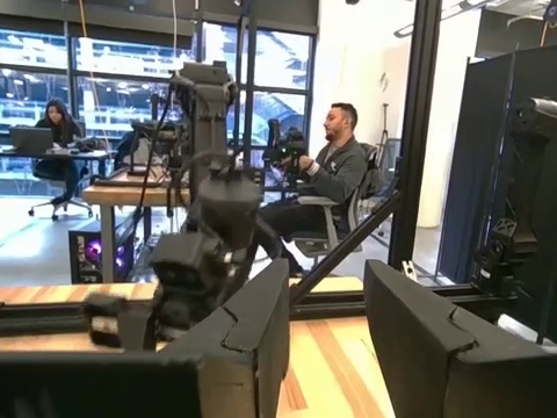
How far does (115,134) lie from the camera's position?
4106 millimetres

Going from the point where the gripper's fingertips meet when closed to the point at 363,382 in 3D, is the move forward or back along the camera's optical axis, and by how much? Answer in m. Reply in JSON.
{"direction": "forward", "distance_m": 0.399}

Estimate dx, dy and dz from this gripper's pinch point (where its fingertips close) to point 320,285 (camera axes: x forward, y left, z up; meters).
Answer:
(0.686, -0.076, -0.141)

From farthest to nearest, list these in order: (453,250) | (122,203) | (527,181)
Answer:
(453,250)
(122,203)
(527,181)

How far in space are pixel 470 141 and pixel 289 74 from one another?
2.245 m

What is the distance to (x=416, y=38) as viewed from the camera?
24.20 inches

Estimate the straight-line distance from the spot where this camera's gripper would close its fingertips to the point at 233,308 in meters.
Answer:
0.041

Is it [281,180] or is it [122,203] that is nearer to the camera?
[122,203]

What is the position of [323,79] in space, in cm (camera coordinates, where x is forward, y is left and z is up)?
(413.9, -49.8, 142.7)

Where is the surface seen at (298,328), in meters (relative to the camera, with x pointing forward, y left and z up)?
(0.644, -0.036, -0.205)

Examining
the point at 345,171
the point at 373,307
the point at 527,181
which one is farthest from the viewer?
the point at 345,171

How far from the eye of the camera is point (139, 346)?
32.0 centimetres

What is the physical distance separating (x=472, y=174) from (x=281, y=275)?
303.5cm

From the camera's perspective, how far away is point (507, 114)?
241.9 centimetres

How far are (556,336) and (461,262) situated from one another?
0.852 metres

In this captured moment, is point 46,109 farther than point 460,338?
Yes

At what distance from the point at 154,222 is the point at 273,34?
2.594 m

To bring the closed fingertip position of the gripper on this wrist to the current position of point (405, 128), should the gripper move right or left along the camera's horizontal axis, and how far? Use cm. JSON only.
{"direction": "right", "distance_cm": 20.6}

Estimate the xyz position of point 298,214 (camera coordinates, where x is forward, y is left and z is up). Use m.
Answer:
(2.290, -0.126, -0.032)

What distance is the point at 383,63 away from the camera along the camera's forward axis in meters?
4.058

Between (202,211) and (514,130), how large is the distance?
0.579m

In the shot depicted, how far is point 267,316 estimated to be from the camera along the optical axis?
7.1 cm

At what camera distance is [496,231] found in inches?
28.32

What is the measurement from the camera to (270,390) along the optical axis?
2.98 inches

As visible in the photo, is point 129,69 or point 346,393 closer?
point 346,393

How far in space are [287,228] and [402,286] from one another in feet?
7.405

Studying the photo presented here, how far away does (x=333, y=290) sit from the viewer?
76.3cm
